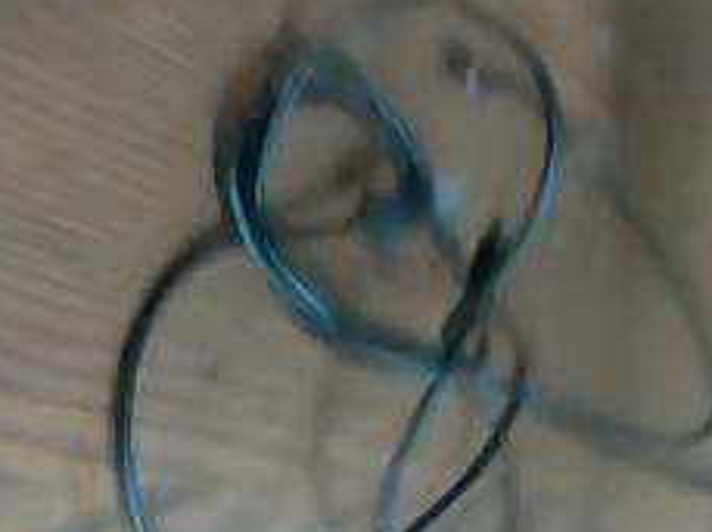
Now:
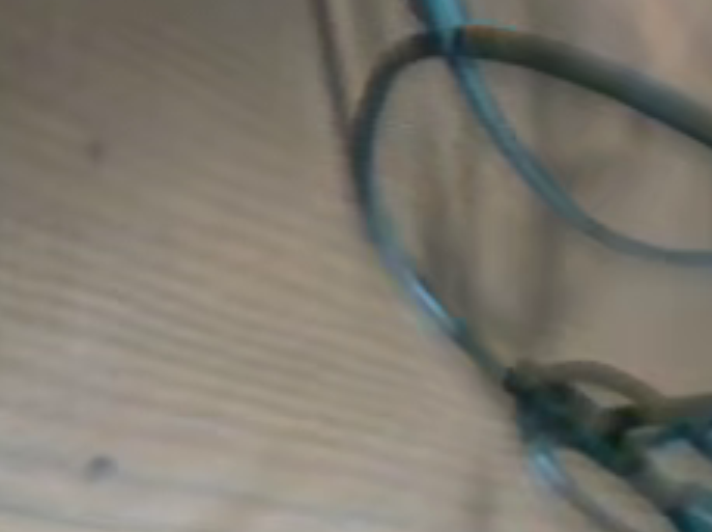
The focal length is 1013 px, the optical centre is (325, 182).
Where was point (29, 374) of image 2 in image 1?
[180, 320]
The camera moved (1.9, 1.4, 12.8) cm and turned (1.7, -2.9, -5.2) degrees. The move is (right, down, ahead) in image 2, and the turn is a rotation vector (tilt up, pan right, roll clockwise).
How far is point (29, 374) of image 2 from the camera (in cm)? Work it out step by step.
Match in image 1: (180, 320)
Lens distortion: small
Without the rotation = (180, 320) rotated by (-1.7, 2.9, 5.2) degrees = (218, 338)
Parallax in x = 218 - 29 = 189 px
Pixels from centre = 218 - 325 = -107 px
Depth = (focal length * move right - pixels from centre * move ahead) / parallax = (1013 * 1.9 - (-107) * 12.8) / 189 = (1924.7 - (-1369.6)) / 189 = 3294.3 / 189 = 17.4 cm
